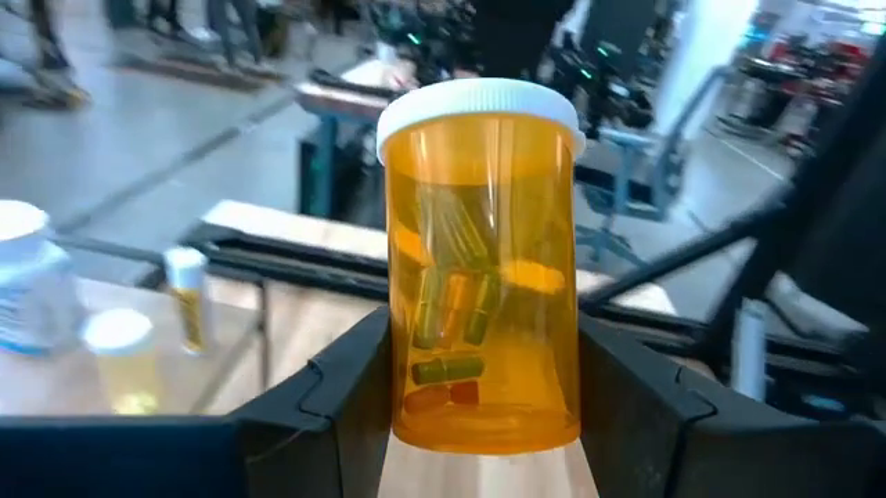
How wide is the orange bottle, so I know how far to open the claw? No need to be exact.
0.04 m
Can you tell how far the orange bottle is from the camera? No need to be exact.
0.09 m
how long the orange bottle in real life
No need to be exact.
0.07 m
